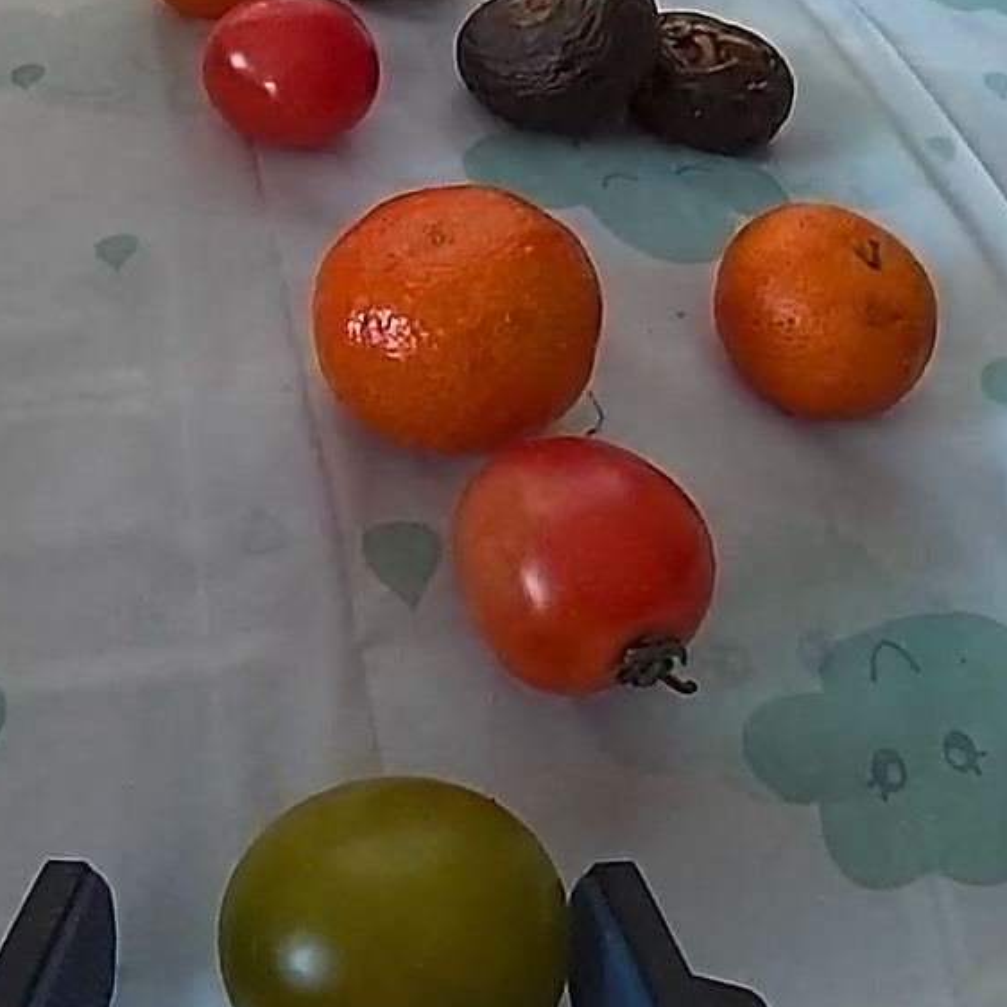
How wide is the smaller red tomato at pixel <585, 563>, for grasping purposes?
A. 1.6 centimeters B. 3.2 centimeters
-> B
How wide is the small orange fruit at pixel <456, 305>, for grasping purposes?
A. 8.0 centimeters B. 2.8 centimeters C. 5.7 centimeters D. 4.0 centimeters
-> D
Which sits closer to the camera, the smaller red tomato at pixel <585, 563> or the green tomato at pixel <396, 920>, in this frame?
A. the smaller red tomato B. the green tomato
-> B
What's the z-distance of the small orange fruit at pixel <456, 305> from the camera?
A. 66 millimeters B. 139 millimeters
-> B
